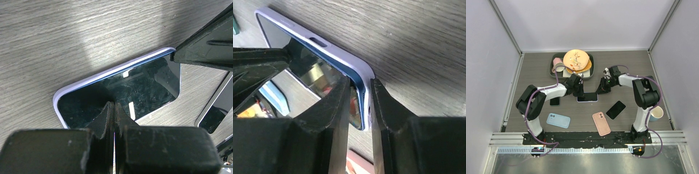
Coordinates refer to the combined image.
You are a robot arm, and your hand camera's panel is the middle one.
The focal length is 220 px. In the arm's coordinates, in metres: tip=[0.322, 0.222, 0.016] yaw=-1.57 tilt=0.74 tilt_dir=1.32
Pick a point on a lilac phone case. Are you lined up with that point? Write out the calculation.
Lilac phone case: pixel (336, 54)
Where the gripper would land if it went straight down: (360, 83)
Gap right in the image ≈ -0.025 m
Gap up in the image ≈ 0.010 m
Image right, in the arm's axes = (cos(yaw), sin(yaw)) = (cos(-1.57), sin(-1.57)) = (0.001, -1.000)
Image up, in the arm's axes = (-sin(yaw), cos(yaw)) = (1.000, 0.001)
Move = gap right · image right + gap up · image up = -0.025 · (0.001, -1.000) + 0.010 · (1.000, 0.001) = (0.010, 0.025) m
New position = tip + move = (0.322, 0.222) + (0.010, 0.025) = (0.332, 0.247) m
Distance to move = √(0.010² + 0.025²) = 0.027 m
Lined up (within 0.02 m)? 0.027 ≥ 0.02, so no
